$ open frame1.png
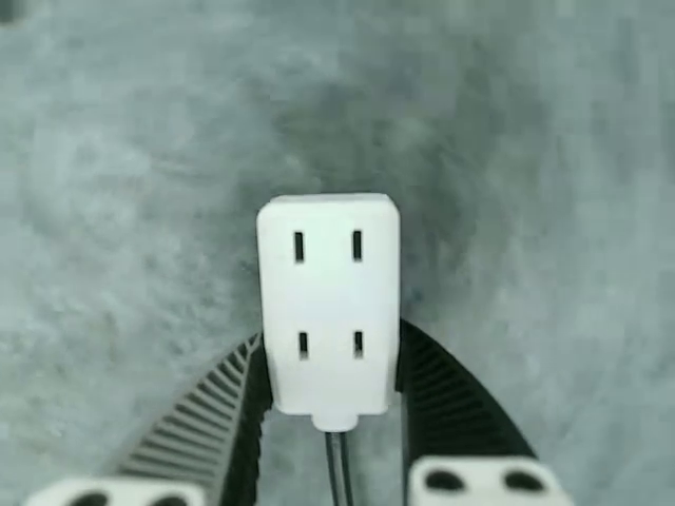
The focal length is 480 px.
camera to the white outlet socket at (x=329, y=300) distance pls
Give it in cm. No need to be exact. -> ~10 centimetres
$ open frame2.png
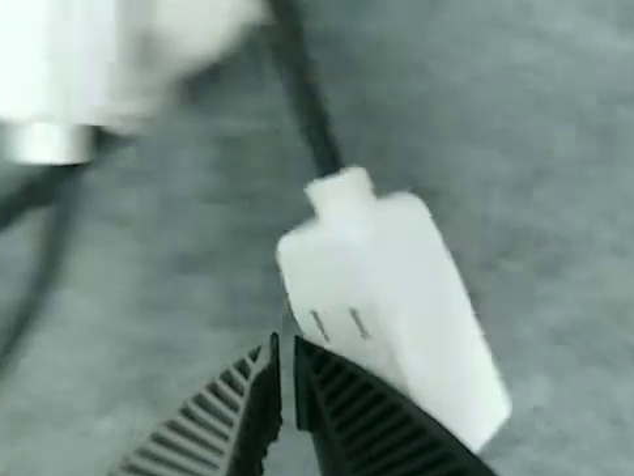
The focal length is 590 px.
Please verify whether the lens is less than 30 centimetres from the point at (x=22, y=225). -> Yep
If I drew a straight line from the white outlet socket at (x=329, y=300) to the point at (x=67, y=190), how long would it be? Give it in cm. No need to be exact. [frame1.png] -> ~6 centimetres
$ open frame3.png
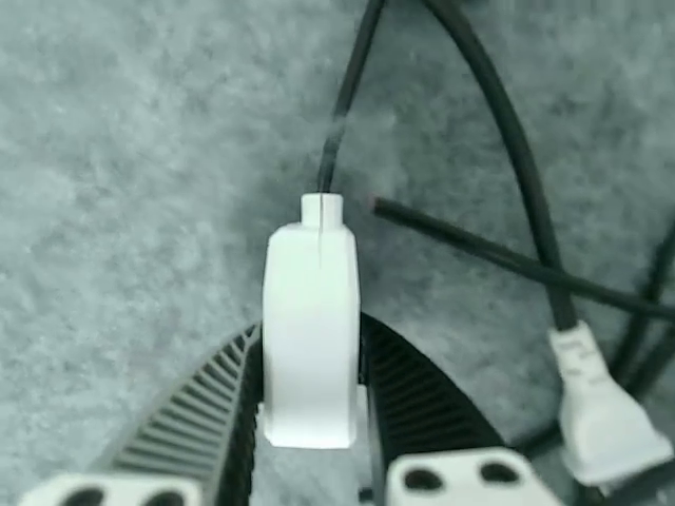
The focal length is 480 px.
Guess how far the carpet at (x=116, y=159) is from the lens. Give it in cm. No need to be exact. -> ~12 centimetres
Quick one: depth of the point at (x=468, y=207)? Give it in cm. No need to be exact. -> ~12 centimetres
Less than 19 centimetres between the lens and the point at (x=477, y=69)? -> Yep
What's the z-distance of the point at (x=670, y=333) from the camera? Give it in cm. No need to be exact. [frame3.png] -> ~13 centimetres
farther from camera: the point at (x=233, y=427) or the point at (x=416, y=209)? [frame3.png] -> The point at (x=416, y=209)
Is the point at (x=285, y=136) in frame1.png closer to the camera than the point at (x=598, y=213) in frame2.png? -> Yep
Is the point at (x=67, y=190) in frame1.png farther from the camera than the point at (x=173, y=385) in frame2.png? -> Nope
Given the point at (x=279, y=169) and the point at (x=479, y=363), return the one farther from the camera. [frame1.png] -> The point at (x=479, y=363)
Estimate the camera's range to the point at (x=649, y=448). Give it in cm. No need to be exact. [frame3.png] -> ~12 centimetres
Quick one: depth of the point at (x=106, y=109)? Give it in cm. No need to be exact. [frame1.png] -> ~9 centimetres
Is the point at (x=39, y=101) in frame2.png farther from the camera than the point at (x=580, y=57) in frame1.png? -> Yep
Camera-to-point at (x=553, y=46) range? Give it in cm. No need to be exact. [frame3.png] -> ~11 centimetres
